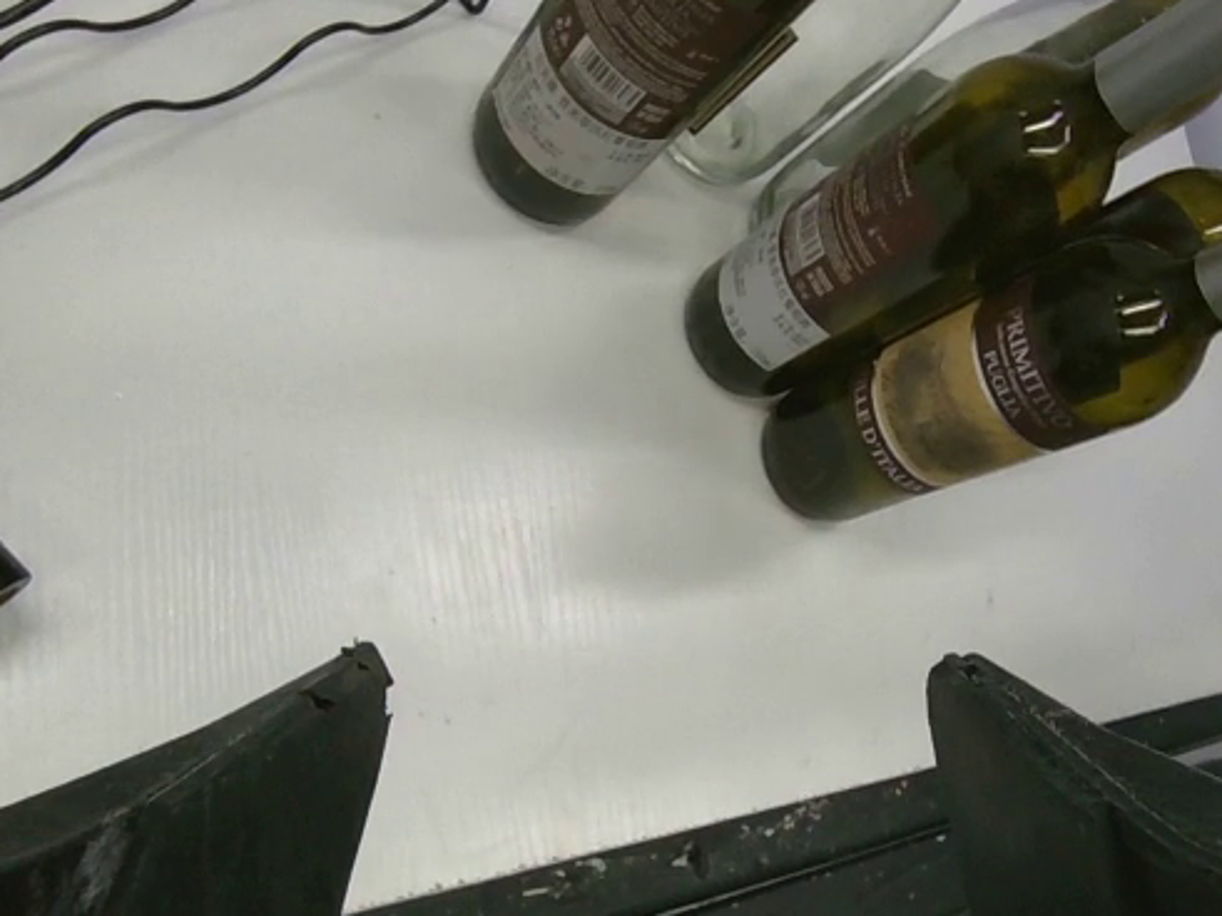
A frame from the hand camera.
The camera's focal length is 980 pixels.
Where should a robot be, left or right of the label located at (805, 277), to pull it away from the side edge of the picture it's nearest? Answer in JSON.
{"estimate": "left"}
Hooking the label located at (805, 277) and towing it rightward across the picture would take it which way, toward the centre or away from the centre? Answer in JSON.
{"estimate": "away from the centre"}
